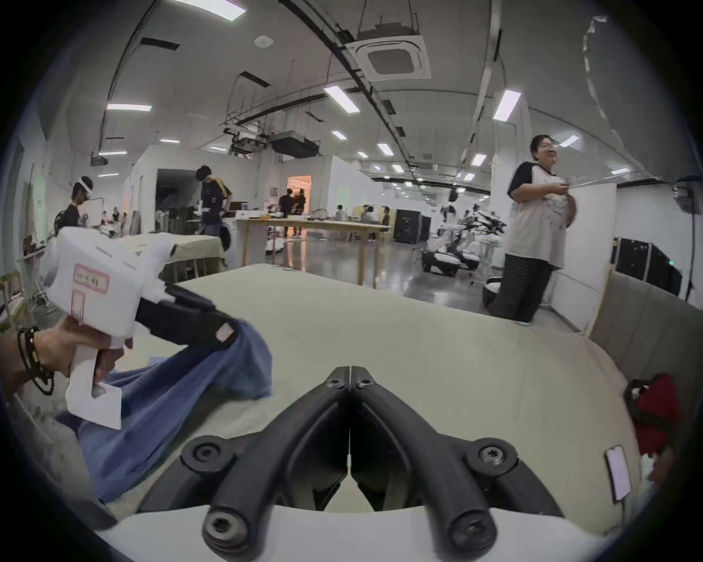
distance from camera to the surface at 334,131?
Options: 25.14 metres | 6.52 metres | 12.80 metres | 49.38 metres
=> 6.52 metres
Could you check if the surface at 219,210 is closer to the camera than 3.7 metres?
Options: Yes | No
=> Yes
Of the two, the surface at 297,146 and the surface at 531,249, which is closest to the camera?
Options: the surface at 297,146 | the surface at 531,249
=> the surface at 531,249
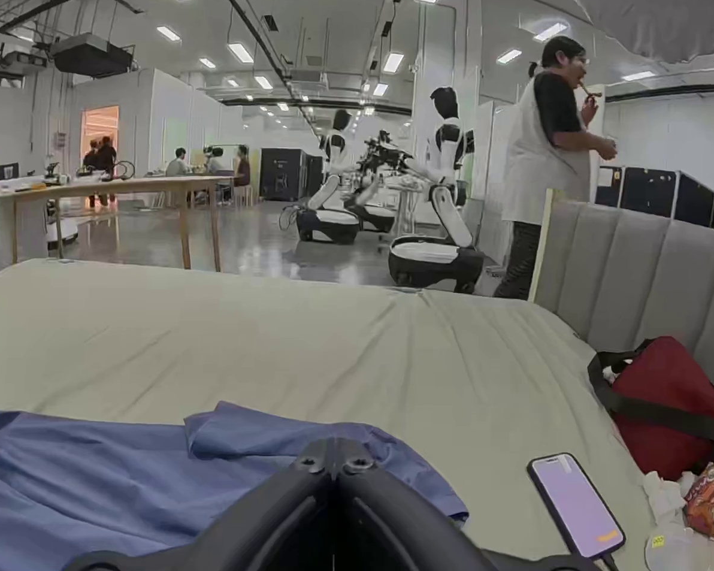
distance from camera to the surface at 423,33?
Options: 1.45 metres | 2.65 metres | 8.88 metres | 4.85 metres
=> 4.85 metres
Could you check if the surface at 418,123 is closer to the camera than 10 metres?
Options: No | Yes
=> Yes
Of the two, the surface at 199,101 and the surface at 269,322, which is closest to the camera?
Options: the surface at 269,322 | the surface at 199,101
=> the surface at 269,322
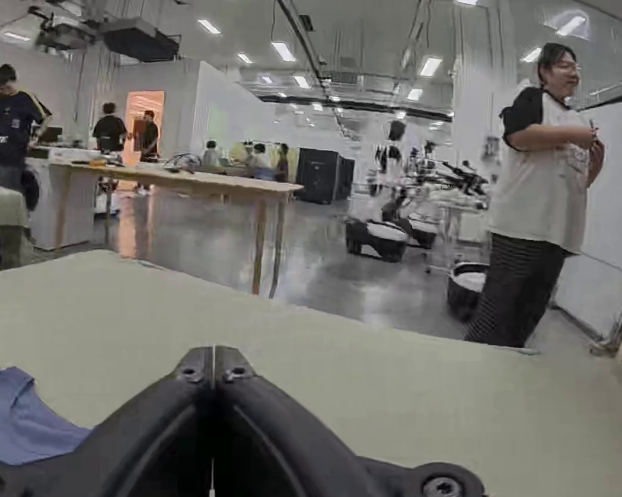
distance from camera to the surface at 31,46?
Options: 14.27 metres | 9.66 metres | 6.54 metres | 4.43 metres
=> 4.43 metres
Could you check if the surface at 465,68 is closer to the camera than 7 metres?
Options: Yes | No
=> Yes
Of the two, the surface at 467,202 and the surface at 10,141, which is closest to the camera?
Options: the surface at 467,202 | the surface at 10,141
=> the surface at 10,141
